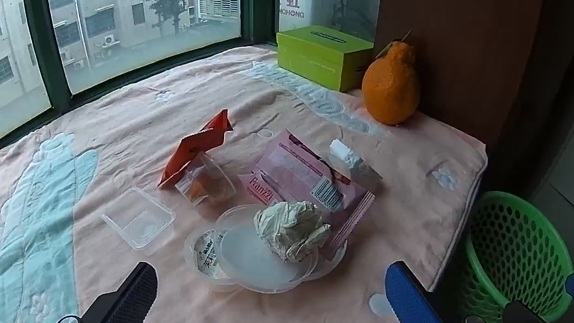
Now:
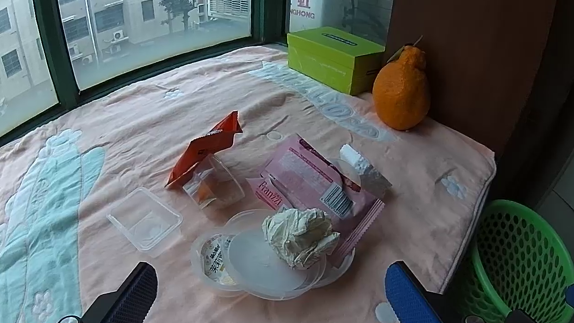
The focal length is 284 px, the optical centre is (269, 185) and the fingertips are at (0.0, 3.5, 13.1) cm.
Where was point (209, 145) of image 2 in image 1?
[200, 143]
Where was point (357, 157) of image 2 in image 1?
[347, 151]
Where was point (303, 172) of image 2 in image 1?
[293, 166]
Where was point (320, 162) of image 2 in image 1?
[310, 157]
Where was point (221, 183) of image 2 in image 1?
[213, 180]
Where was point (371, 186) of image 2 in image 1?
[362, 179]
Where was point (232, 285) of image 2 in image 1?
[226, 279]
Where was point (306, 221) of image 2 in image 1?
[296, 214]
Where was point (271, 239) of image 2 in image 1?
[263, 233]
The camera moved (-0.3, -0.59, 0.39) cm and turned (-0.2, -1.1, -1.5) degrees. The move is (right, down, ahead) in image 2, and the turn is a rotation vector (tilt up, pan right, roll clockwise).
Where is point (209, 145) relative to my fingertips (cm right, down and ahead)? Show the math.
In image 1: (200, 143)
Lens distortion: small
With the camera's turn undone = (200, 143) rotated by (0.2, 1.1, 1.5) degrees = (207, 140)
Shift in y = 140 − 145 = -5 px, too small to triangulate
Depth by eye ≈ 30.0 cm
Right of the camera = (x − centre x) × depth / focal length = (209 − 269) × 30.0 / 284 = -6.3 cm
Down from the camera = (y − centre y) × depth / focal length = (145 − 185) × 30.0 / 284 = -4.2 cm
Offset = (right, down, depth) − fingertips = (-6.3, -4.2, 30.0) − (0.0, 3.5, 13.1) = (-6.3, -7.7, 16.9) cm
Between the fingers? no
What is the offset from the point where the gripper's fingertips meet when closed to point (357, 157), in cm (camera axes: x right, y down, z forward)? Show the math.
In image 1: (347, 151)
Lens distortion: small
With the camera's turn undone = (347, 151) rotated by (0.2, 1.1, 1.5) degrees = (354, 152)
Shift in y = 152 − 157 = -5 px, too small to triangulate
Depth by eye ≈ 31.3 cm
Right of the camera ≈ 10.2 cm
Down from the camera ≈ -3.2 cm
Offset = (right, down, depth) − fingertips = (10.2, -3.2, 31.3) − (0.0, 3.5, 13.1) = (10.2, -6.7, 18.2) cm
Between the fingers? no
